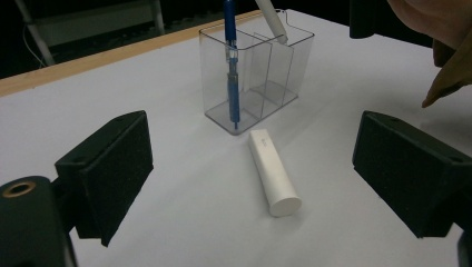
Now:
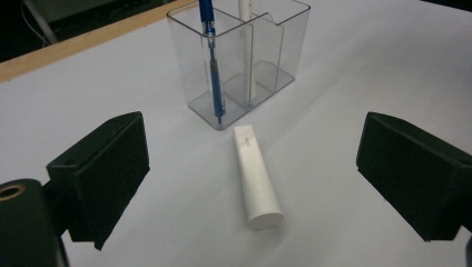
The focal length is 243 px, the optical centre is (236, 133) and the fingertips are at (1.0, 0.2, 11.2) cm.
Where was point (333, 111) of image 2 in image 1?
[333, 124]
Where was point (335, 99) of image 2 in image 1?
[334, 114]
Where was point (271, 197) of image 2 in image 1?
[289, 185]
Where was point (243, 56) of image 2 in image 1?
[258, 71]
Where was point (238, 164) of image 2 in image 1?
[256, 161]
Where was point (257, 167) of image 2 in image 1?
[275, 161]
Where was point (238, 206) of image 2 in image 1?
[258, 197]
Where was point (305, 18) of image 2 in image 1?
[310, 43]
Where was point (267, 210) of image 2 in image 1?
[288, 195]
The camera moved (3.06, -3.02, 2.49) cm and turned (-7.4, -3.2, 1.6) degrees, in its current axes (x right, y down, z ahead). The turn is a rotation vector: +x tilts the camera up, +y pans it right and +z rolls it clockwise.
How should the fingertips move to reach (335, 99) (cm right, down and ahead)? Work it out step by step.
Same point in image 1: (334, 114)
Lens distortion: small
Corrected for the turn = (334, 114) rotated by (7.4, 3.2, -1.6) degrees = (351, 78)
Disparity in y = 78 - 99 = -21 px
Pixels from centre = 78 - 133 = -55 px
Depth = (focal length · move down - pixels from centre · move ahead) / disparity = (243 · (-3.02) - (-55) · 2.49) / (-21) = (-733.86 - (-136.95)) / (-21) = -596.91 / (-21) = 28.4 cm
Right of the camera = (x - centre x) · depth / focal length = (335 - 236) · 28.4 / 243 = 11.6 cm
Down from the camera = (y - centre y) · depth / focal length = (99 - 133) · 28.4 / 243 = -4.0 cm
Offset = (right, down, depth) - fingertips = (11.6, -4.0, 28.4) - (1.0, 0.2, 11.2) = (10.6, -4.2, 17.2) cm
Would closing now pinch that exact spot? no
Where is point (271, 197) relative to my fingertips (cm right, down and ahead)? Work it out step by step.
Same point in image 1: (289, 185)
Lens distortion: small
Corrected for the turn = (289, 185) rotated by (7.4, 3.2, -1.6) degrees = (303, 152)
Disparity in y = 152 - 197 = -45 px
Pixels from centre = 152 - 133 = 19 px
Depth = (focal length · move down - pixels from centre · move ahead) / disparity = (243 · (-3.02) - 19 · 2.49) / (-45) = (-733.86 - 47.31) / (-45) = -781.17 / (-45) = 17.4 cm
Right of the camera = (x - centre x) · depth / focal length = (271 - 236) · 17.4 / 243 = 2.5 cm
Down from the camera = (y - centre y) · depth / focal length = (197 - 133) · 17.4 / 243 = 4.6 cm
Offset = (right, down, depth) - fingertips = (2.5, 4.6, 17.4) - (1.0, 0.2, 11.2) = (1.5, 4.4, 6.2) cm
Would closing now pinch that exact spot? no
